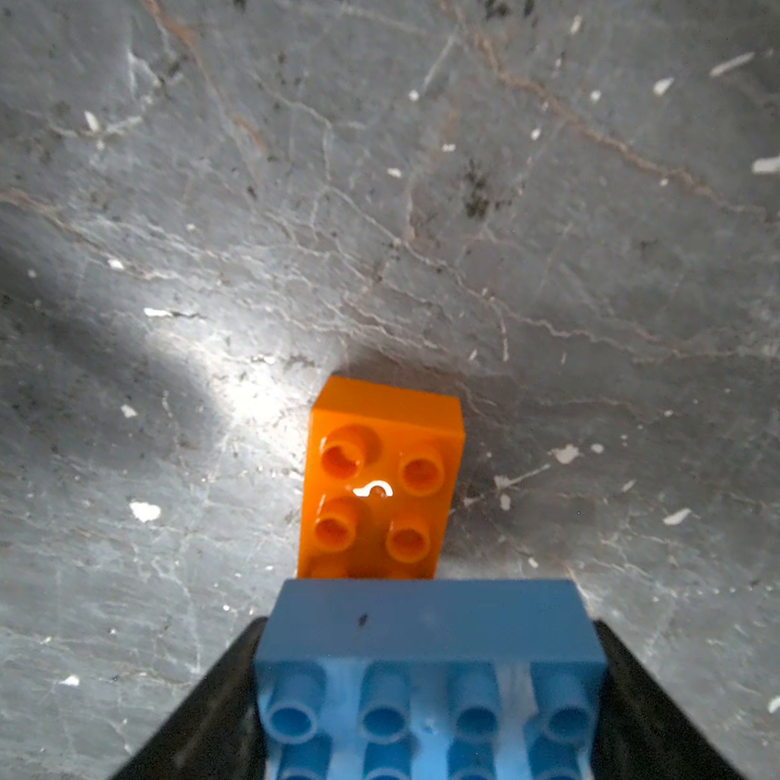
<question>What is the separation between the fingertips and the blue lego brick at (x=429, y=669)? A rough figure will do.</question>
<answer>2cm</answer>
